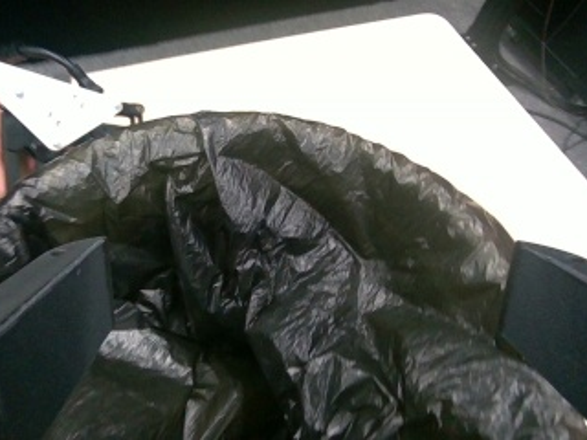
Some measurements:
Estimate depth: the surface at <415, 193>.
~18.4 centimetres

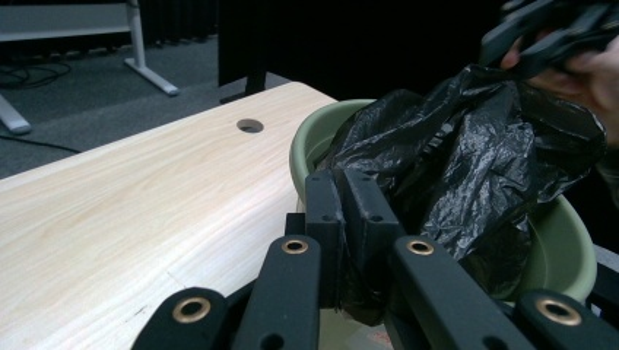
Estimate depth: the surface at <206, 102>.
~189.1 centimetres

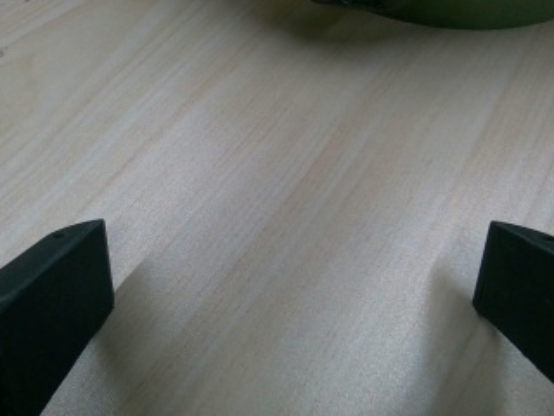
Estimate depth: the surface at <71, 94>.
~12.8 centimetres

